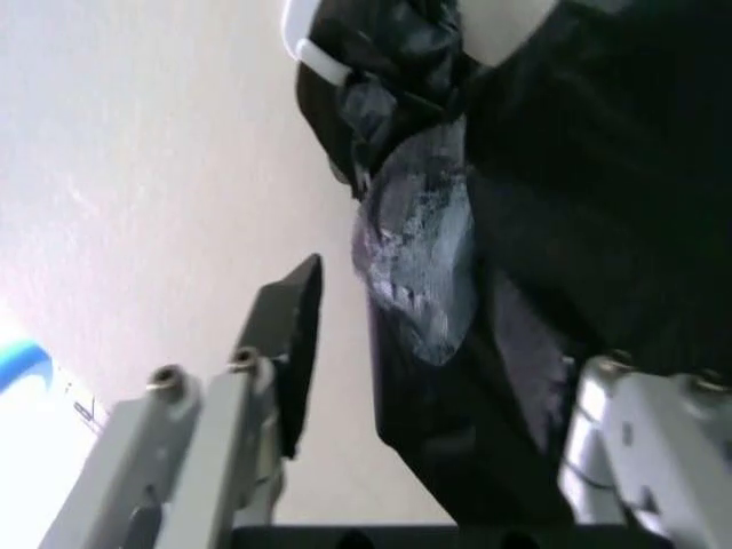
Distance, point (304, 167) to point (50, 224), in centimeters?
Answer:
Just about 36.4 centimeters.
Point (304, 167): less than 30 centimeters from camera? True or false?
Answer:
True
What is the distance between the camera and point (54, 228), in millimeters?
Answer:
I'd say 416 millimeters.
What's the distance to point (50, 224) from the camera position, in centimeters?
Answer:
Close to 41.4 centimeters.
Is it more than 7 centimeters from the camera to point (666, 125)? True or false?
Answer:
True
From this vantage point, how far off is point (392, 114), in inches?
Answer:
Estimated at 5.6 inches.
